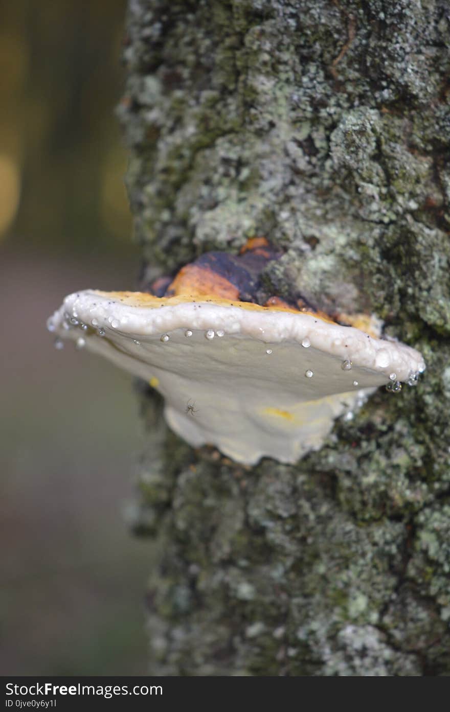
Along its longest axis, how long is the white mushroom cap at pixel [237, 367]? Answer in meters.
0.135
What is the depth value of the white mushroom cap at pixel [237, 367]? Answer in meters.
0.246
